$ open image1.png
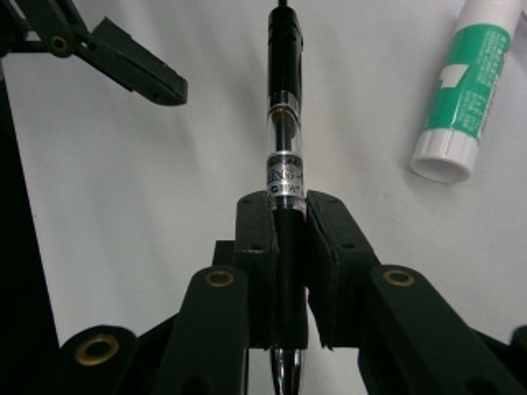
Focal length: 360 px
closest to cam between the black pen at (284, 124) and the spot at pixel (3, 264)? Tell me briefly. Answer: The black pen at (284, 124), by the look of it.
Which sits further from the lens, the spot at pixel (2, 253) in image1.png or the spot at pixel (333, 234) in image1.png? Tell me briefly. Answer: Probably the spot at pixel (2, 253) in image1.png.
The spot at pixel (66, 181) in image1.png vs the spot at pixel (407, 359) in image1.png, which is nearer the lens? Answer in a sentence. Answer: The spot at pixel (407, 359) in image1.png sits closer.
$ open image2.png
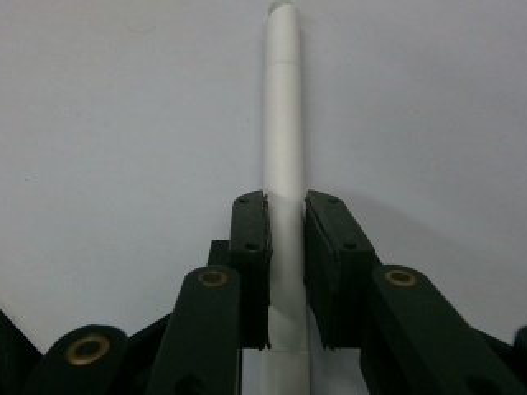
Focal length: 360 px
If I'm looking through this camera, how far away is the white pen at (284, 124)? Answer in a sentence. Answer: I'd estimate 9.8 cm.
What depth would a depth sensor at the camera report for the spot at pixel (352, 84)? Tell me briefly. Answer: 12.9 cm or so.
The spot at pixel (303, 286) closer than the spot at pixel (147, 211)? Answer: yep
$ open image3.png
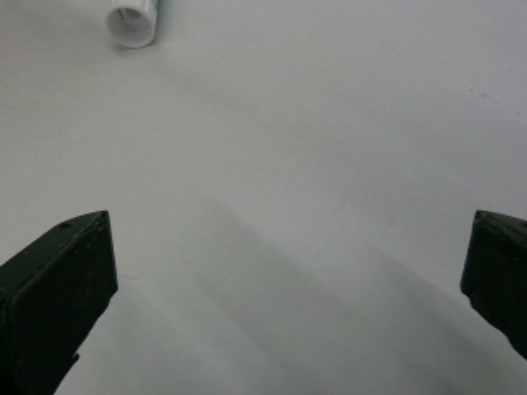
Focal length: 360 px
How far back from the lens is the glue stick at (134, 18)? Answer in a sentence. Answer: I'd say 18.1 cm.
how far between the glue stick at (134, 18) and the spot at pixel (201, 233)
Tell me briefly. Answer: Roughly 12.2 cm in a straight line.
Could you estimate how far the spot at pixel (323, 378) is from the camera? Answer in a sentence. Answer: The camera is 10.8 cm from the spot at pixel (323, 378).
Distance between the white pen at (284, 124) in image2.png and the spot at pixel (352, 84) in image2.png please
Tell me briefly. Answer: Best guess: 4.5 cm.
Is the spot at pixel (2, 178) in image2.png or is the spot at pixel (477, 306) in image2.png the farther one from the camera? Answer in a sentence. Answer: That's the spot at pixel (2, 178) in image2.png.
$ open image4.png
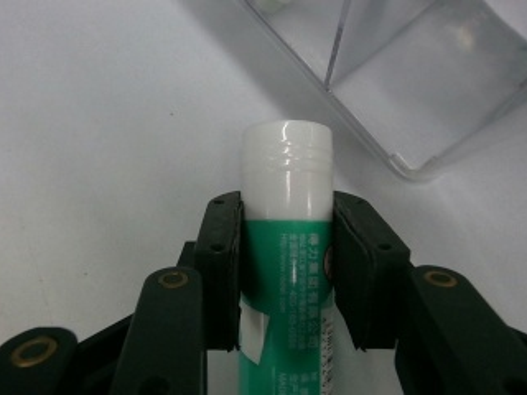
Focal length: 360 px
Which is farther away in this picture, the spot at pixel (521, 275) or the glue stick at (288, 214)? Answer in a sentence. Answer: I think the spot at pixel (521, 275).
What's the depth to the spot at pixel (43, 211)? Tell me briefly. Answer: 12.1 cm or so.
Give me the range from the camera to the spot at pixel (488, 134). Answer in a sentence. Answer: The depth is 11.4 cm.
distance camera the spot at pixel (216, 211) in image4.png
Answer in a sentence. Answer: That's 8.2 cm.
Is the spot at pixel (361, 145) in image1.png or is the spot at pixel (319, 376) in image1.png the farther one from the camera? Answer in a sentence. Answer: The spot at pixel (361, 145) in image1.png is further away.
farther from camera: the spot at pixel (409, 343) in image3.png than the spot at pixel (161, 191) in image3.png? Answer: nope
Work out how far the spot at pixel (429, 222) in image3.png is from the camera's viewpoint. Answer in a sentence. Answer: I'd say 12.9 cm.
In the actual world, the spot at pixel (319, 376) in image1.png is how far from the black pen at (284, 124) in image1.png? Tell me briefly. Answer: Close to 11.5 cm.
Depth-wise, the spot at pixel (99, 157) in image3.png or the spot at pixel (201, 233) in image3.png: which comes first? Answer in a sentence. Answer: The spot at pixel (201, 233) in image3.png is nearer.
